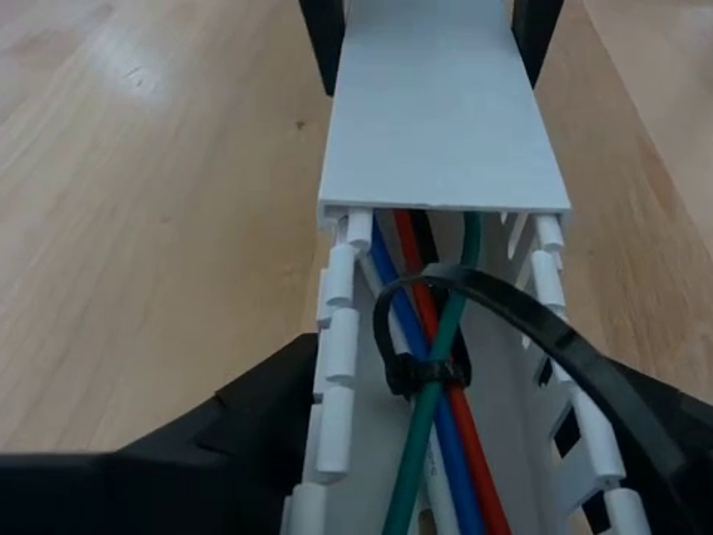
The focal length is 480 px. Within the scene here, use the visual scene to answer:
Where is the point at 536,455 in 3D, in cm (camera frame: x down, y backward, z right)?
(4.0, -10.0, 3.9)

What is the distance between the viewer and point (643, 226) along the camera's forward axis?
0.505ft

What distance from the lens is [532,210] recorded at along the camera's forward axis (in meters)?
0.09

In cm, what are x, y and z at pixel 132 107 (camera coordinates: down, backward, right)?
(-6.4, -19.9, -8.9)

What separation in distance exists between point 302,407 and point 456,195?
48mm

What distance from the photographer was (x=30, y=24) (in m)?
0.24

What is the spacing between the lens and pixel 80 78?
21.4 cm

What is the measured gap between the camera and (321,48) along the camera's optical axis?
0.14m

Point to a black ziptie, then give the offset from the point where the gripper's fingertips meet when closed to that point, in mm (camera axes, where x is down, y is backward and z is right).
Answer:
[412,364], offset (1, 4, -6)

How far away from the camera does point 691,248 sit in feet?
0.48

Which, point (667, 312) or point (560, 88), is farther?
point (560, 88)

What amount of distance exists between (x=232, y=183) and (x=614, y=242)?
12.9cm

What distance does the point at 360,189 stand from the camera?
0.302ft

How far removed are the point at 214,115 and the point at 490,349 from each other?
14.4 cm

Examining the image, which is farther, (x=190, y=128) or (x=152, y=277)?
(x=190, y=128)

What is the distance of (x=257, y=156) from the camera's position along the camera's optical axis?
0.585 ft

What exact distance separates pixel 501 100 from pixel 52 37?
0.23 m

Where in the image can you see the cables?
(437,445)
